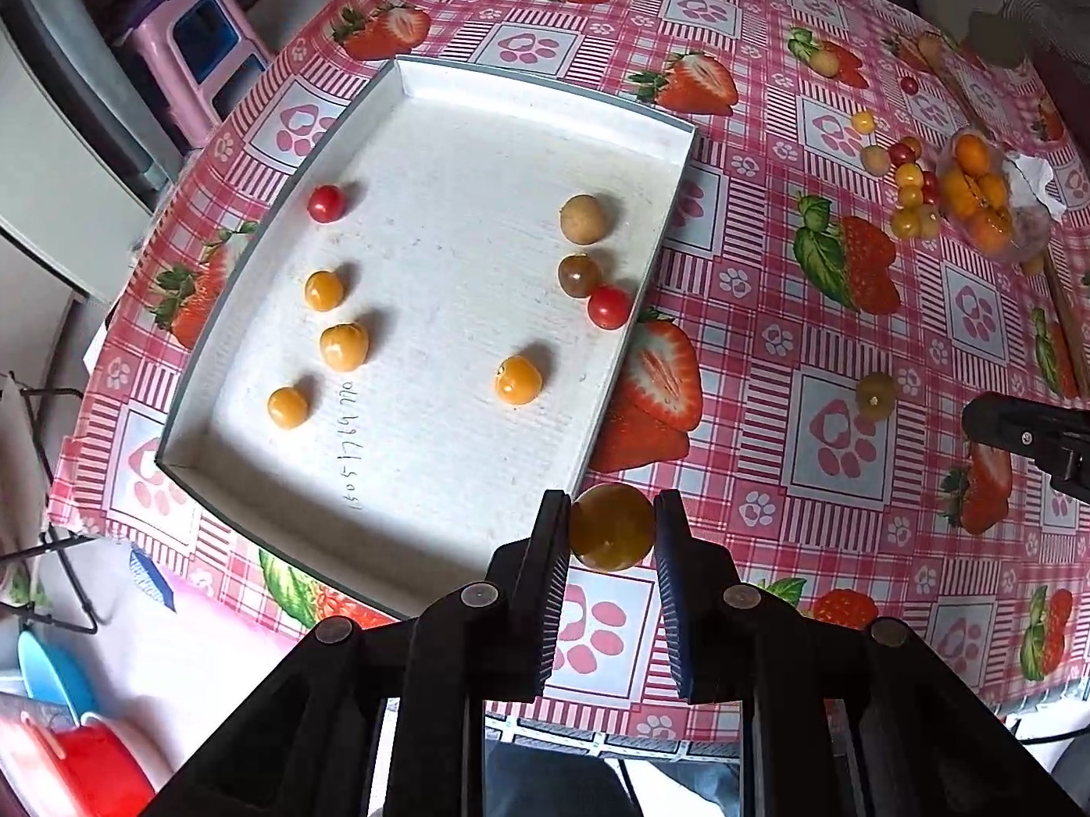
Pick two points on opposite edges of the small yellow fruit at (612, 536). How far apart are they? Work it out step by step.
True size ≈ 2.3 cm
Opposite edges: (612, 482), (612, 572)
Size in pixels = 572 − 482 = 90 px
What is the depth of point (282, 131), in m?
0.238
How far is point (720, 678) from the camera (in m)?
0.064
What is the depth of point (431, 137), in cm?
26.2
